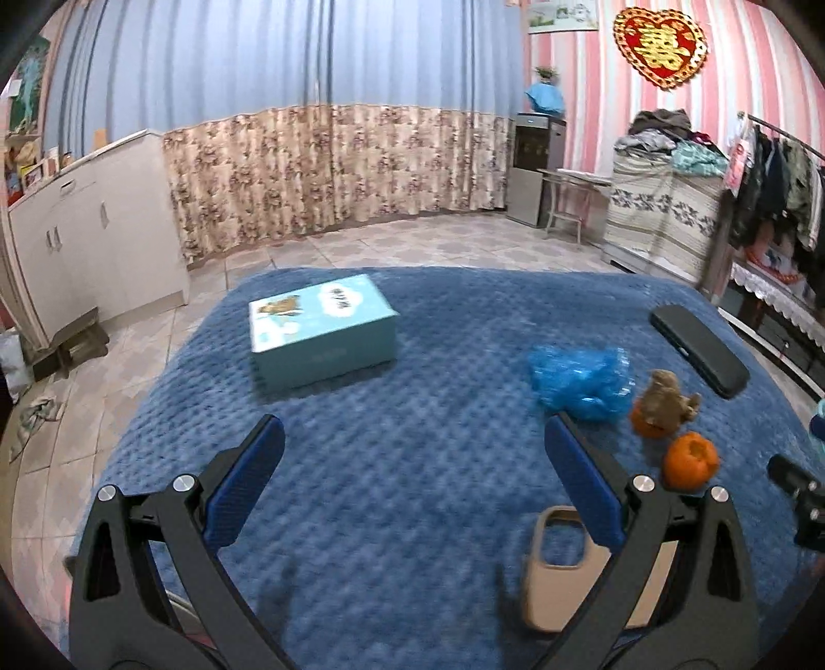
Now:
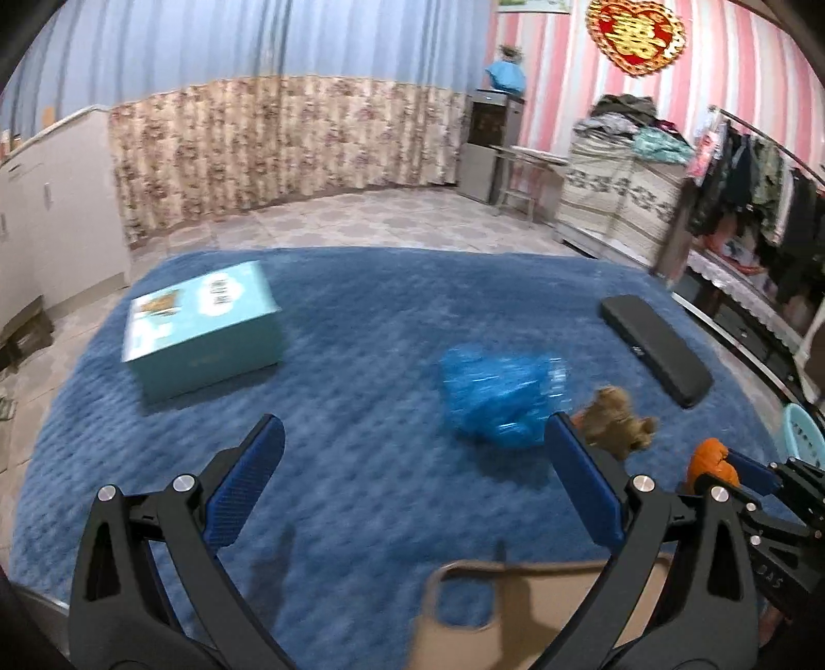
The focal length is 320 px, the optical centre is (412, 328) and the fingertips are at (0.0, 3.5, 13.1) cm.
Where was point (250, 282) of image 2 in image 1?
[368, 290]
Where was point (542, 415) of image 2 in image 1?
[614, 391]
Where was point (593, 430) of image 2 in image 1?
[650, 407]
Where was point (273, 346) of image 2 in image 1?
[390, 345]
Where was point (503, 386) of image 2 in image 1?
[583, 369]
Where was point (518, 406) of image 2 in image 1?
[595, 384]
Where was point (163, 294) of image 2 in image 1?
[279, 299]
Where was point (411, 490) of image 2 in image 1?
[514, 457]
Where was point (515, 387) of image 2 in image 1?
[593, 369]
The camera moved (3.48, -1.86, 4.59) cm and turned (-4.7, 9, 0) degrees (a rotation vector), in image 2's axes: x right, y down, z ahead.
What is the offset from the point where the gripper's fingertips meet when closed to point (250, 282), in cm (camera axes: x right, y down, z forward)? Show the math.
Match in image 1: (368, 290)
Lens distortion: too large to triangulate
Depth by eye ≈ 19.7 cm
Right of the camera ≈ -11.1 cm
Down from the camera ≈ -3.2 cm
From the fingertips = (right, down, depth) - fingertips = (-11.1, -3.2, 19.7) - (0.0, 3.5, 13.1) = (-11.1, -6.7, 6.6) cm
Between the fingers? no
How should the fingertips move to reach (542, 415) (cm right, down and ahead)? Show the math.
Match in image 1: (614, 391)
Lens distortion: too large to triangulate
Depth by eye ≈ 14.9 cm
Right of the camera ≈ 6.6 cm
Down from the camera ≈ 4.4 cm
From the fingertips = (right, down, depth) - fingertips = (6.6, 4.4, 14.9) - (0.0, 3.5, 13.1) = (6.6, 0.9, 1.8) cm
Between the fingers? no
